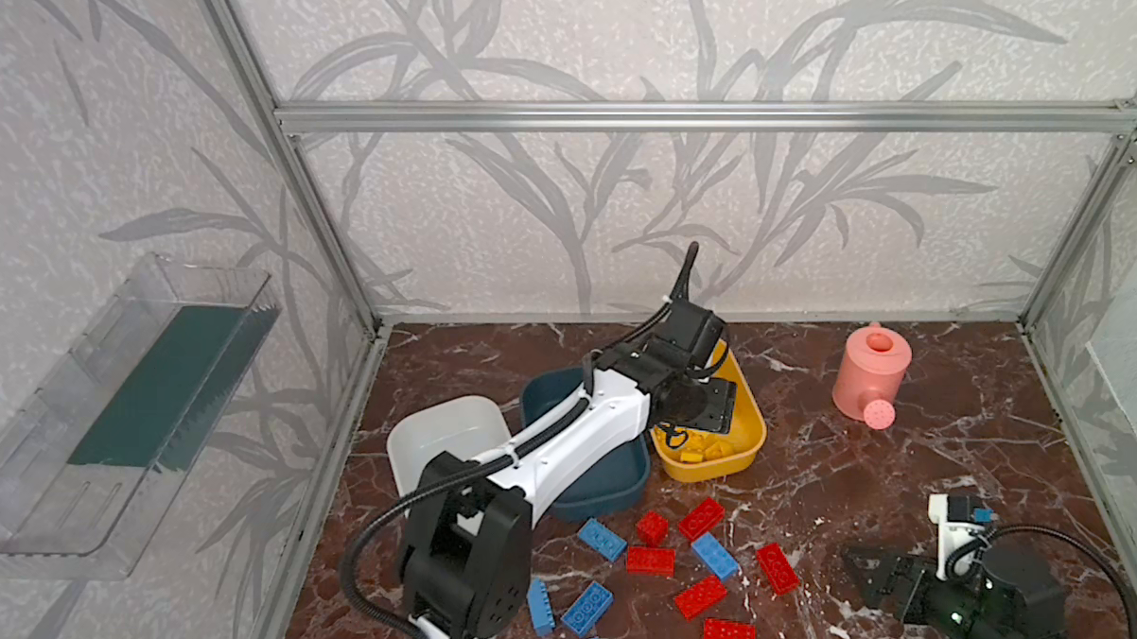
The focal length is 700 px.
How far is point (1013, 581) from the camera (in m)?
0.618
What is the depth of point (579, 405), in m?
0.607
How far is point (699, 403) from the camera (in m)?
0.803
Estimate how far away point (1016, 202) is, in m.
1.100
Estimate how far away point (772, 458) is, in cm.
104.9
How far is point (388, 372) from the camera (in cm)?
115.9
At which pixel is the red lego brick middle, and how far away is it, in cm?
(710, 592), 89.6 cm
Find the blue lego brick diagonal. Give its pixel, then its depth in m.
(588, 608), 0.883 m
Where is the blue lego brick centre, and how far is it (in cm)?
(721, 561), 92.6 cm
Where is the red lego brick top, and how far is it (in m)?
(694, 526), 0.952 m
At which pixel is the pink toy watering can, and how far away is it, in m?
(875, 355), 1.022 m
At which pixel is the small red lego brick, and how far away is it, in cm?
(652, 528), 93.5 cm
